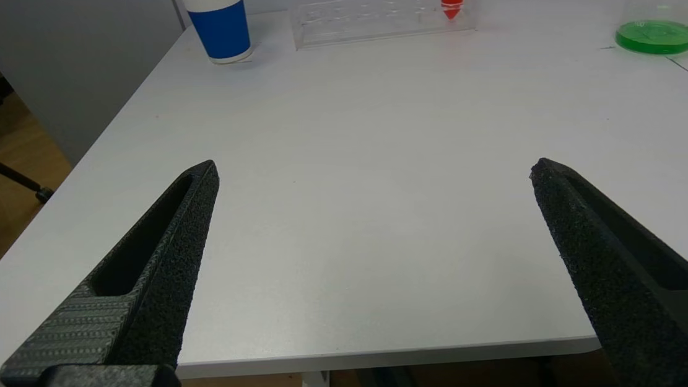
The spot at (330, 123) lies at roughly 0.391 metres from the camera.
The distance separating the spot at (313, 106) and the spot at (330, 123) is roughly 0.039 metres.
In camera coordinates, the spot at (186, 65) has a depth of 0.545 metres.
The distance from the camera to the spot at (278, 192) comes out to 0.324 metres.
Out of the spot at (313, 106) and the spot at (143, 8), closest to the camera is the spot at (313, 106).
From where the picture was taken, the spot at (161, 223) is about 0.095 metres away.
